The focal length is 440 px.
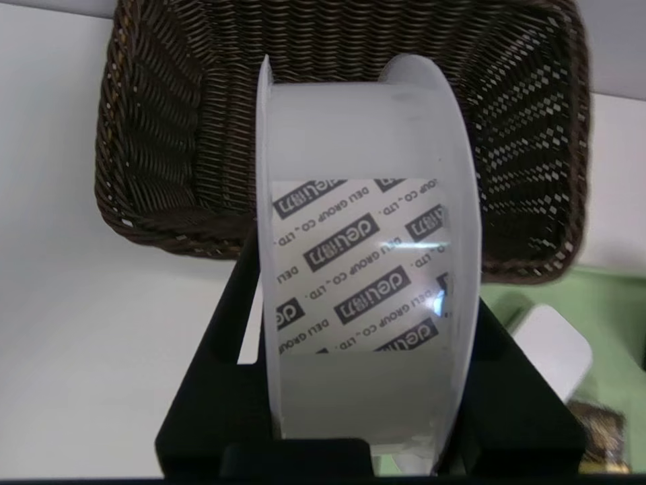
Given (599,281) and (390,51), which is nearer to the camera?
(390,51)

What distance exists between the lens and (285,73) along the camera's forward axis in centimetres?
37.6

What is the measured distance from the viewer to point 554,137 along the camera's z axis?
298mm

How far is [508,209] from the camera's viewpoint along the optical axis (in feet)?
1.082

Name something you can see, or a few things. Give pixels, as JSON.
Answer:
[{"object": "white ribbed container", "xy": [359, 391]}]

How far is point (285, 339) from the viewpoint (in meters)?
0.074

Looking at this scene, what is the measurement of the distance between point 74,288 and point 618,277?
17.85 inches

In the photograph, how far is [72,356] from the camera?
0.321 metres

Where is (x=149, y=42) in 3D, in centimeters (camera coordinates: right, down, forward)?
(-11.5, -13.2, 28.1)

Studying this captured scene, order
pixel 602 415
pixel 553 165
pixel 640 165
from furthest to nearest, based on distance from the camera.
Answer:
pixel 640 165 > pixel 602 415 > pixel 553 165

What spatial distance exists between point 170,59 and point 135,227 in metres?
0.137

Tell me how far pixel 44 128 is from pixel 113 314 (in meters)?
0.167

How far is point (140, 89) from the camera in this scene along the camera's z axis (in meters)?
0.277

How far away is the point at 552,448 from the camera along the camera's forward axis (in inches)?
2.66

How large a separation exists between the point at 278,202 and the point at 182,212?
241 mm

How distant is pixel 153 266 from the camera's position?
34.1cm

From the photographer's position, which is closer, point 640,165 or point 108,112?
point 108,112

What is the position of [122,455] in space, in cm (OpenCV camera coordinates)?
(-15.0, 15.9, 31.4)
